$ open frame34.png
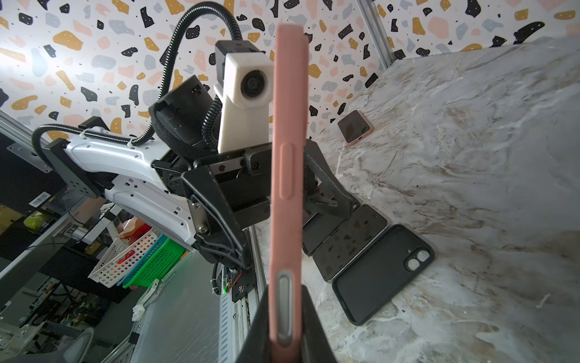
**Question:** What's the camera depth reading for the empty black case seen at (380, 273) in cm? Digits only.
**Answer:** 30.7

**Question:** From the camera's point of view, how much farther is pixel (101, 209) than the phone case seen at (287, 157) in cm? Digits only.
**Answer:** 71.1

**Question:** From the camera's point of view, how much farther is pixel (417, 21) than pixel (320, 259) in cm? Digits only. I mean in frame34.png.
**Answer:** 20.4

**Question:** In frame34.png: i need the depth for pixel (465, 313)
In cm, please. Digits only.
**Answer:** 22.6

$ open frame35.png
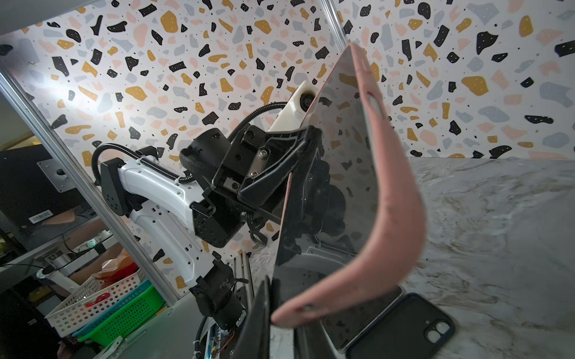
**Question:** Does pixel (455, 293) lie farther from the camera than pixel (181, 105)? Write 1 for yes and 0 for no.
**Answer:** 0

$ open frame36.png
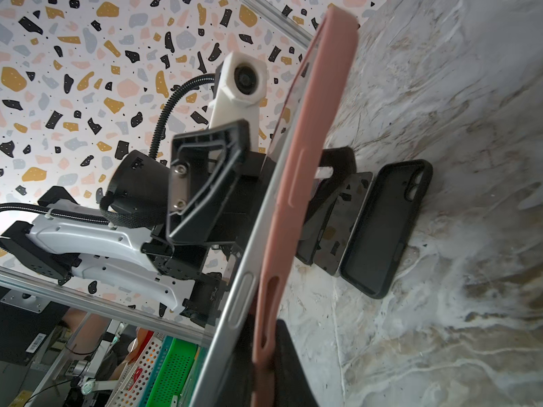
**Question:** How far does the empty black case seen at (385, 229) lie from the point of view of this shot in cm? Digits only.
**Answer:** 26.7

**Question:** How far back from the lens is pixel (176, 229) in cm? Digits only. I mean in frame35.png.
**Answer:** 43.3

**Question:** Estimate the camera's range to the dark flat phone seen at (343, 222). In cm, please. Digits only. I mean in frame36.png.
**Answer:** 34.0

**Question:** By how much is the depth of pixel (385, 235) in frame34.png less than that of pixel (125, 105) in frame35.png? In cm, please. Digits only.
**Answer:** 34.2

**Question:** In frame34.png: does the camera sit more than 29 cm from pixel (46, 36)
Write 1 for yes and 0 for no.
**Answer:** 1

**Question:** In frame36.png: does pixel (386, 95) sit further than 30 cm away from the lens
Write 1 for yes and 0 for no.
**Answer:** 1

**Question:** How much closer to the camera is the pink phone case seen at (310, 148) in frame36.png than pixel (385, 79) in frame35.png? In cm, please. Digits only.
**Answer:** 66.3

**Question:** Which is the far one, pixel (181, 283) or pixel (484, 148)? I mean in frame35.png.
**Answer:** pixel (181, 283)

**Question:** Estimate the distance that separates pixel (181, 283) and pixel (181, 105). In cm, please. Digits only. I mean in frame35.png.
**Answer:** 61.1

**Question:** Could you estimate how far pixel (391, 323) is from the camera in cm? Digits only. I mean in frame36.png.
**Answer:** 22.1

